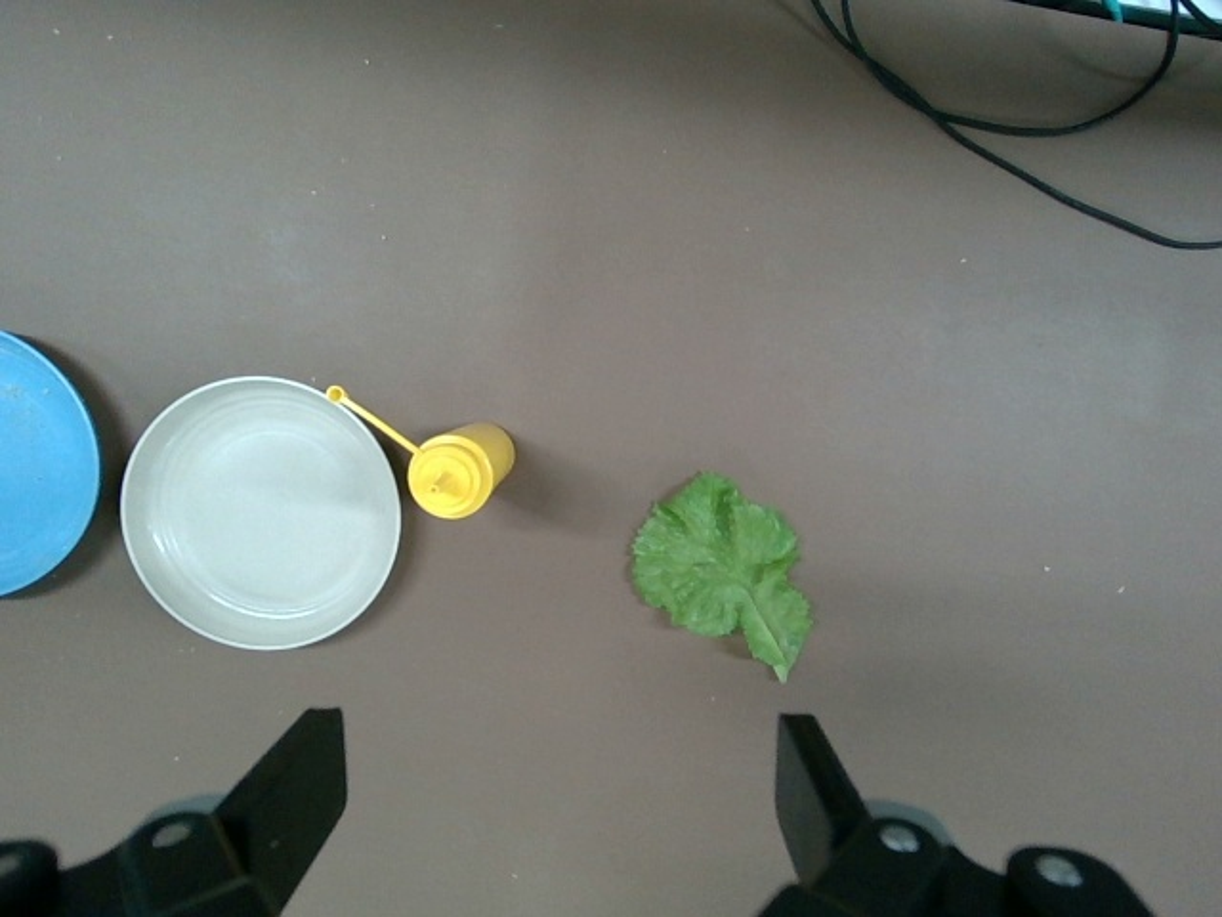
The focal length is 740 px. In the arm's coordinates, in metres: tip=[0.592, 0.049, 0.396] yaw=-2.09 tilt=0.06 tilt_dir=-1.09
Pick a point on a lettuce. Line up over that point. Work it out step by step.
Lettuce: at (715, 554)
Going straight down, the gripper lands at: (579, 507)
Offset right in the picture ≈ 0.101 m
Offset up in the picture ≈ -0.036 m
Picture right, in the arm's axes = (cos(yaw), sin(yaw)) = (cos(-2.09), sin(-2.09)) = (-0.496, -0.868)
Picture up, in the arm's axes = (-sin(yaw), cos(yaw)) = (0.868, -0.496)
Move = offset right * picture right + offset up * picture up = 0.101 * (-0.496, -0.868) + (-0.036) * (0.868, -0.496) = (-0.081, -0.070) m
Target = tip + move = (0.592, 0.049) + (-0.081, -0.070) = (0.511, -0.021) m
Length of the move = sqrt((-0.081)^2 + (-0.070)^2) = 0.107 m
Lined up to begin with (within 0.02 m)? 0.107 >= 0.02, so no
